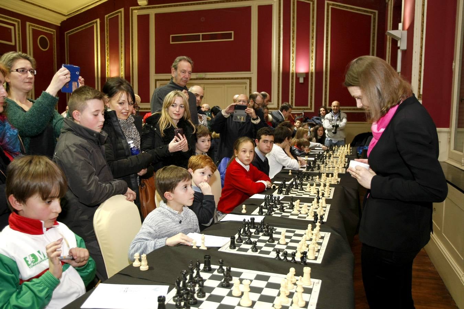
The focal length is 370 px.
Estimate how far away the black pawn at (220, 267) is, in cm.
147.5
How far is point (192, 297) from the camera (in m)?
1.235
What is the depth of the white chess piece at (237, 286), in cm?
129.6
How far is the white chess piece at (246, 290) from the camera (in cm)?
123.2
